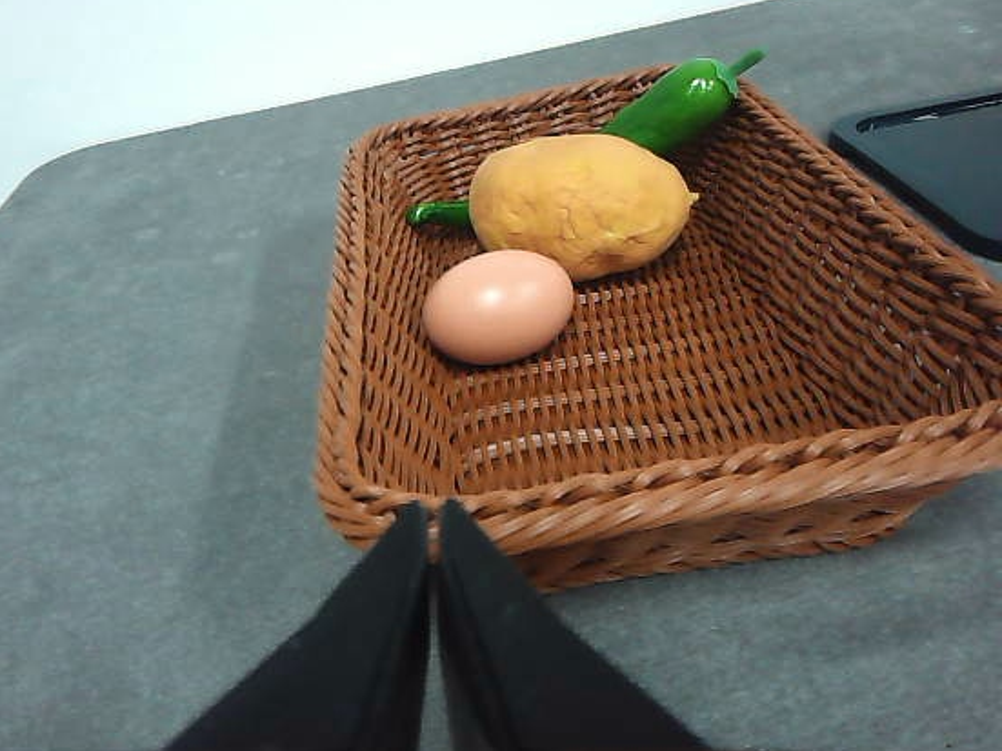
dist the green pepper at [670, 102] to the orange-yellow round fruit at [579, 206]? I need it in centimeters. 8.8 cm
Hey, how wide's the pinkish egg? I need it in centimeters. 5.8 cm
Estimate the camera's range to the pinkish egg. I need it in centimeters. 30.8 cm
